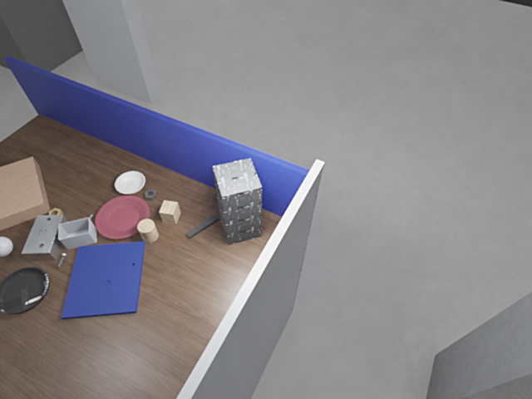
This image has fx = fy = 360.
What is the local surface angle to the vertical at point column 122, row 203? 67°.
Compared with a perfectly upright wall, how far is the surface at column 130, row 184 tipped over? 88°.
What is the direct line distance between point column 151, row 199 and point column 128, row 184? 11.0 cm.
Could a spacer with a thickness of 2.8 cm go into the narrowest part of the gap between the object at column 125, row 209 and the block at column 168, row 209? Yes.
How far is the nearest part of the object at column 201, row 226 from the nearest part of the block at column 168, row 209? 5.3 cm.
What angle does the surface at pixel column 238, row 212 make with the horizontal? 90°.
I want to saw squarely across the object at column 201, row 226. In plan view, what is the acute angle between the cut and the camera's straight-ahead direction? 40°.
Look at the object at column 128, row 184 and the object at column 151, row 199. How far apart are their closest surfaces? 1.9 cm.
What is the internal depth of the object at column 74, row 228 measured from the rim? 5.3 cm.
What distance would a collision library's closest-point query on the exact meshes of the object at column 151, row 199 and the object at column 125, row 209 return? 1.2 cm.
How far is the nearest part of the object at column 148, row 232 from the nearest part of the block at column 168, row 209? 3.3 cm.
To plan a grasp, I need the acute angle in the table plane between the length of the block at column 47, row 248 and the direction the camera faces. 4°.
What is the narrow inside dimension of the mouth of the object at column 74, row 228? 5.1 cm.
